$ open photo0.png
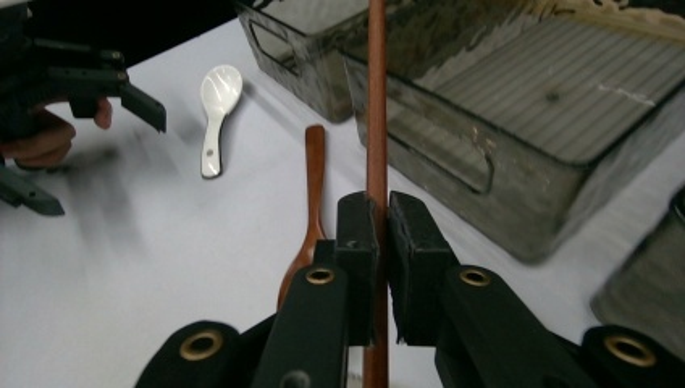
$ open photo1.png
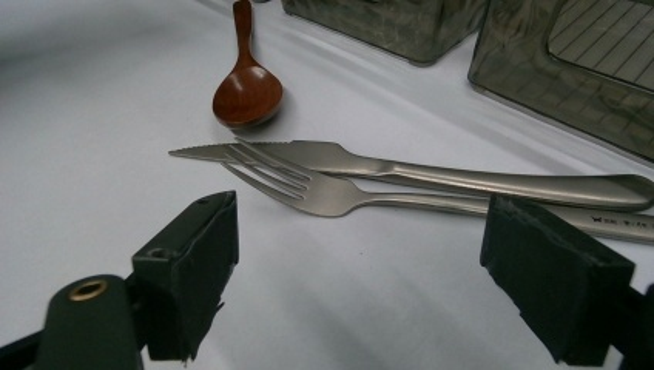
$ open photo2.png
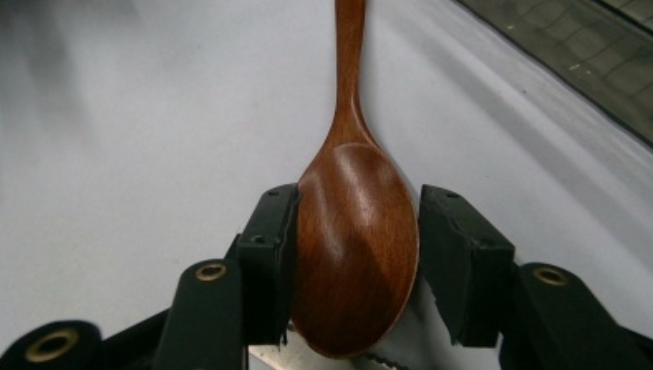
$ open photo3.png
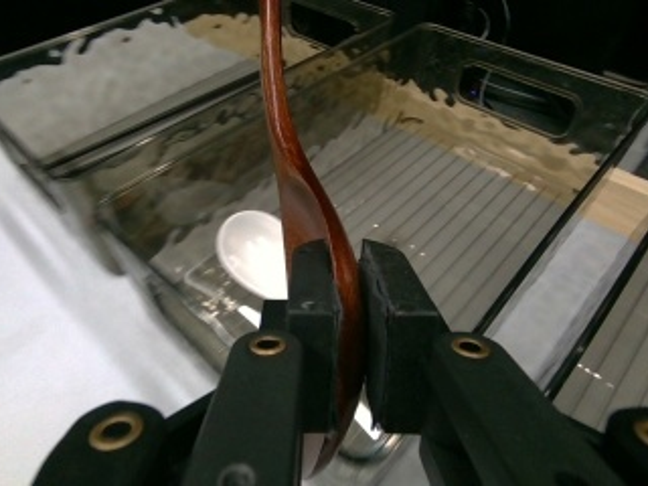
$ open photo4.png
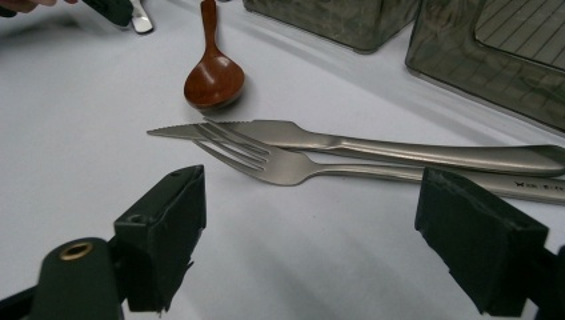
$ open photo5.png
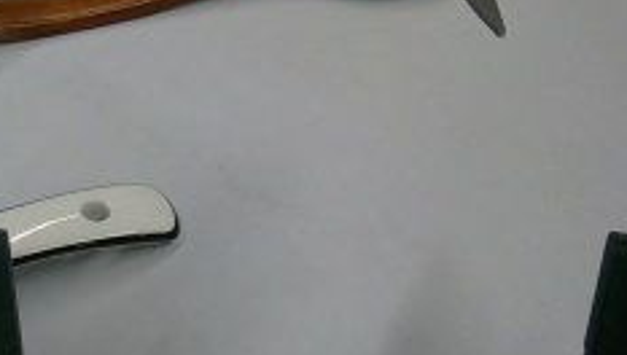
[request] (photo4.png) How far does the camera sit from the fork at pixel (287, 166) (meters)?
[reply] I'd estimate 0.156 m.
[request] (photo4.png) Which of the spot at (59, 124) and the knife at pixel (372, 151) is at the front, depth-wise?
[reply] The nearer one is the knife at pixel (372, 151).
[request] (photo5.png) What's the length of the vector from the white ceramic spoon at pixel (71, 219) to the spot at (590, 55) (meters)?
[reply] Somewhere around 0.194 m.
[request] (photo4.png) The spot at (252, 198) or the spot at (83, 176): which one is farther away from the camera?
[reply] I think the spot at (83, 176).
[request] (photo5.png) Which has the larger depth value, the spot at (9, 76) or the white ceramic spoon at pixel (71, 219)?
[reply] The farther one is the spot at (9, 76).
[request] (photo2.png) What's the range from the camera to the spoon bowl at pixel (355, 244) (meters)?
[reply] Close to 0.090 m.
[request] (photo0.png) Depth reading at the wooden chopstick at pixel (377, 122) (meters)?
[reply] Depth: 0.129 m.
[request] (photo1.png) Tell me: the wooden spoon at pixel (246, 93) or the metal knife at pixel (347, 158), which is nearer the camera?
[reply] The closer one is the metal knife.
